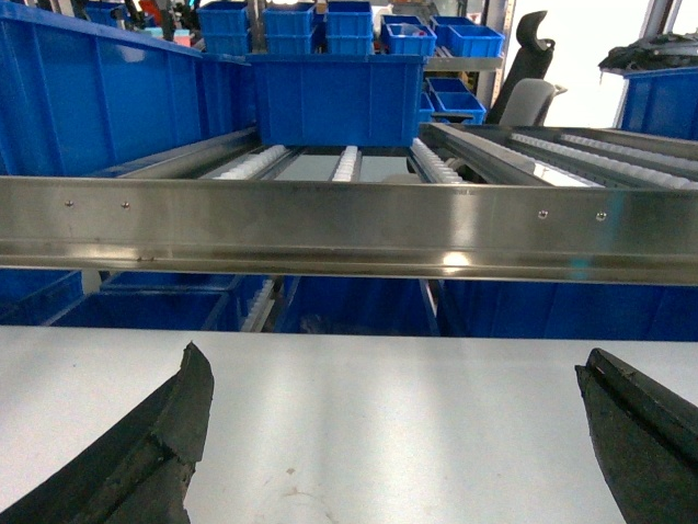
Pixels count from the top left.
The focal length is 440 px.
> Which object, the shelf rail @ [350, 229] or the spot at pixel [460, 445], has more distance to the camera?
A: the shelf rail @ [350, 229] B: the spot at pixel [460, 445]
A
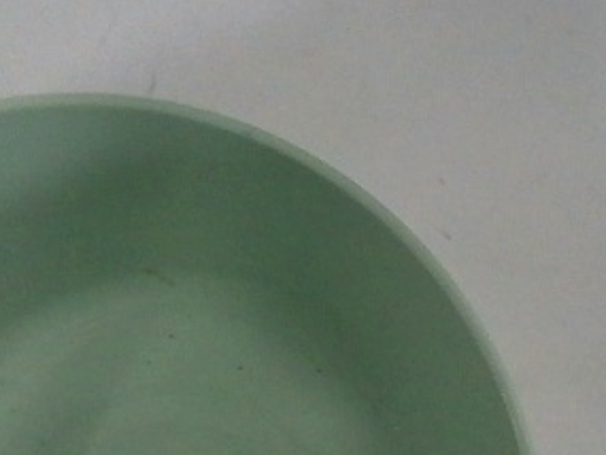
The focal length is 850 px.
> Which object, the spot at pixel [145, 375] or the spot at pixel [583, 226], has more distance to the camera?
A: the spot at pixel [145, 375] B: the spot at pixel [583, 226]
B
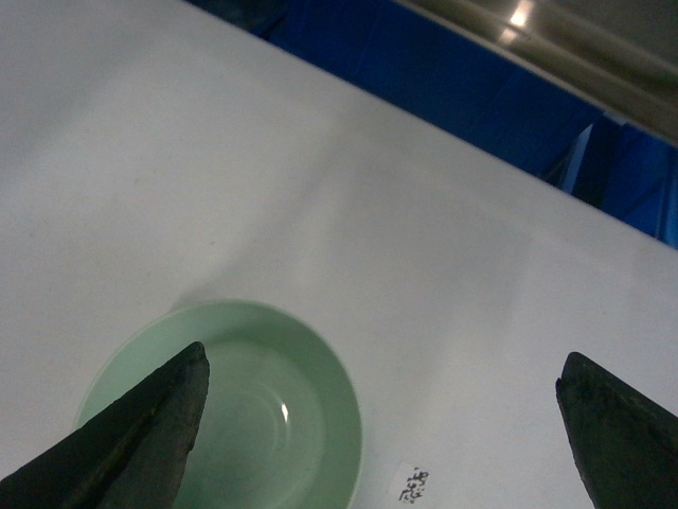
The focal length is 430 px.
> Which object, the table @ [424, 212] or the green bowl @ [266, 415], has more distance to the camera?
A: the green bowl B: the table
B
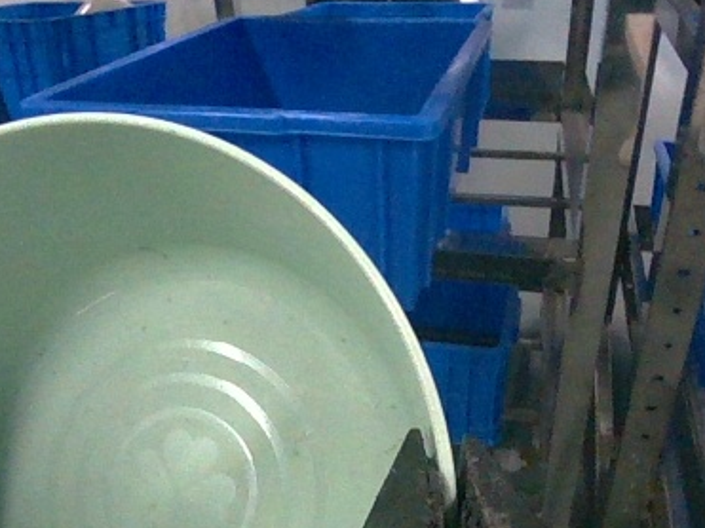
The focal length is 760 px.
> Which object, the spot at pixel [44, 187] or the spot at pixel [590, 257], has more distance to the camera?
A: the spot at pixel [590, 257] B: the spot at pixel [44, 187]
A
